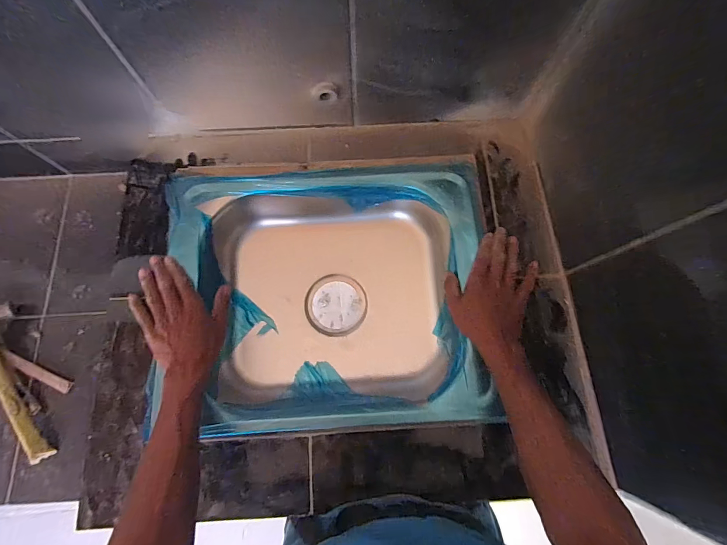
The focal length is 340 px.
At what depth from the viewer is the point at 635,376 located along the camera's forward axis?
41.4 cm

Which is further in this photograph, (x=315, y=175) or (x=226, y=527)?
(x=226, y=527)

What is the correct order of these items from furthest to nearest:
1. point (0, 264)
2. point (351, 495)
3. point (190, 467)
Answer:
point (0, 264) > point (351, 495) > point (190, 467)

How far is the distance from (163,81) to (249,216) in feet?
0.743

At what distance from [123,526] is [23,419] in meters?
0.414

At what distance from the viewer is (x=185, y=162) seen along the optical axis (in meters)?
0.578

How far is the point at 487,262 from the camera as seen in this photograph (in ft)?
1.627

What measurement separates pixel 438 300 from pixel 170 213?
0.468 m

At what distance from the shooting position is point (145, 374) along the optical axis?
48.6cm

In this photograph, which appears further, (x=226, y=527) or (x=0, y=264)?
(x=226, y=527)

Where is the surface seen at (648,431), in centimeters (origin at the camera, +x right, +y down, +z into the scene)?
(33.6, 18.7, 39.6)

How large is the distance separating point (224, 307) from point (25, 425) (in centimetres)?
40.1

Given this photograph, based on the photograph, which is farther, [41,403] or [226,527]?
[226,527]

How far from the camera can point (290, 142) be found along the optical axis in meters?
0.577

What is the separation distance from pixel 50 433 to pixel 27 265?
43.3 centimetres

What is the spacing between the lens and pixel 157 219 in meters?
0.552

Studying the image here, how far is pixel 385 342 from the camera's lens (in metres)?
0.607

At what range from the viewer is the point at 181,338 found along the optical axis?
455 mm

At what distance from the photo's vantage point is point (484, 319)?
0.455m

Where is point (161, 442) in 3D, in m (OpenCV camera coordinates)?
(-0.223, 0.188, 0.373)

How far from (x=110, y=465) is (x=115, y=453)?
14 millimetres

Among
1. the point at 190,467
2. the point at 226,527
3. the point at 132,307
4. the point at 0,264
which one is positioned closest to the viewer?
the point at 190,467

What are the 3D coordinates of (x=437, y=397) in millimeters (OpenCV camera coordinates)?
(105, 178, 478)
